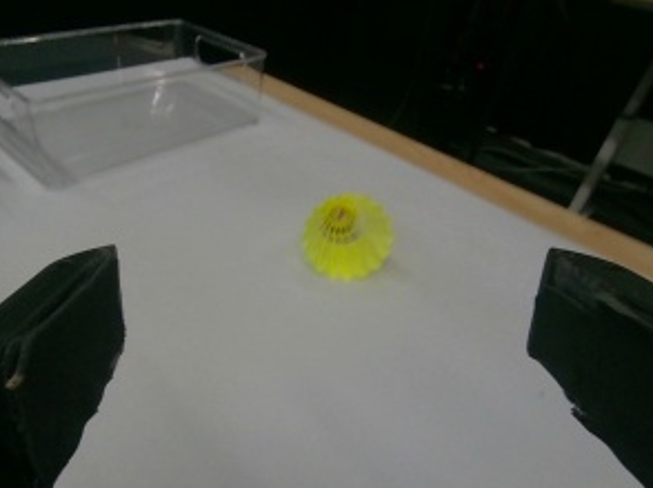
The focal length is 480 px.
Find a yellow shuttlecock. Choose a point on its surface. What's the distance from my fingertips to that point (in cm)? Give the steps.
Where the fingertips would meet: pixel (315, 273), depth ≈ 11.2 cm
Yellow shuttlecock: pixel (347, 240), depth ≈ 35.6 cm
Ahead = object depth - fingertip depth = 35.6 - 11.2 = 24.4 cm
Right of the fingertips ≈ 4.3 cm
Down from the fingertips ≈ -1.0 cm
Total distance = √(ahead² + right² + down²) = √(24.4² + 4.3² + (-1.0)²) = 24.8 cm
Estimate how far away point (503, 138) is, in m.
2.246
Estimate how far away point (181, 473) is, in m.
0.228
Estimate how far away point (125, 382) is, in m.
0.264
